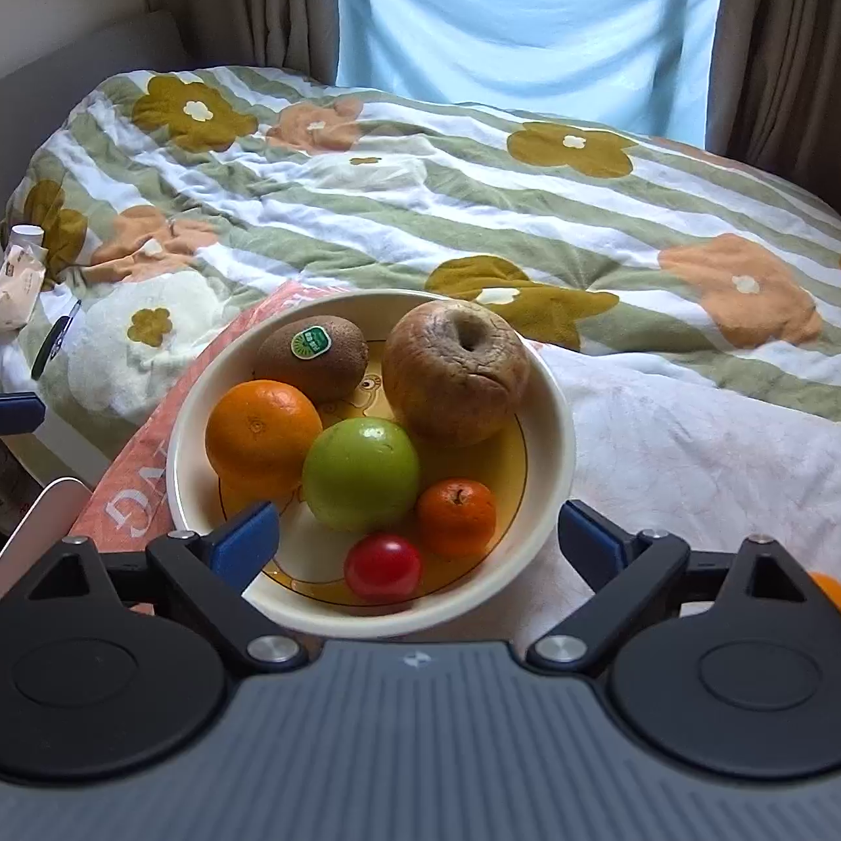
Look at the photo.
Along the camera's viewing axis, the kiwi is 25.9 centimetres out.
To grasp the brown wrinkled fruit located at column 454, row 362, the gripper must open about 6.7 centimetres.
Measured from the camera, the flowered quilt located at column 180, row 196 is 84.4 centimetres away.
Along the camera's viewing axis, the brown wrinkled fruit located at column 454, row 362 is 21.4 centimetres out.
